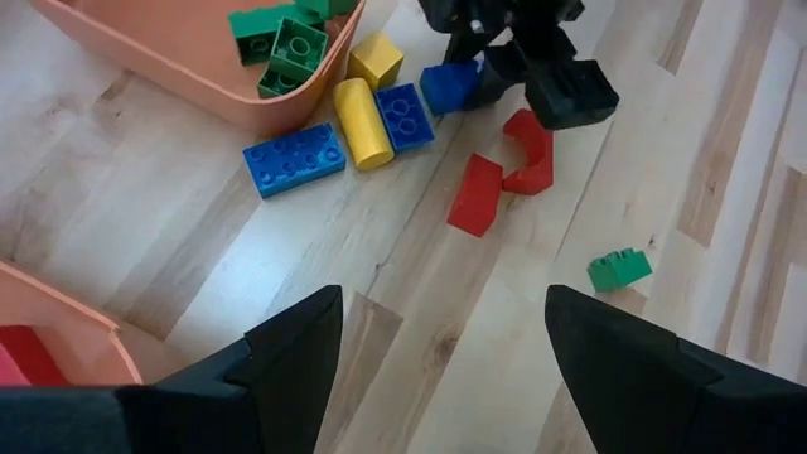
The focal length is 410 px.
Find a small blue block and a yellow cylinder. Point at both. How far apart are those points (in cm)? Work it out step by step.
Small blue block: at (298, 158), depth ≈ 28.3 cm
Yellow cylinder: at (357, 111), depth ≈ 29.2 cm
Gap in the image plane ≈ 5.3 cm
Depth gap = 29.2 − 28.3 = 0.9 cm
Distance = √(gap in the image plane² + depth gap²) = √(5.3² + 0.9²) = 5.4 cm
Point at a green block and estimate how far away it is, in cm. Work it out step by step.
Pixel: (300, 42)
Edge pixels: (288, 77), (307, 26)
Span in the image = √((307 − 288)² + (77 − 26)²) = 54 px
True span ≈ 3.7 cm
Distance from the camera = focal length × true span ÷ span in the image = 410 × 3.7 ÷ 54 = 28.1 cm
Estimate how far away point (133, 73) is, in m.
0.289
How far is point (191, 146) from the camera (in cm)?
28.8
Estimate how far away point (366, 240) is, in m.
0.303
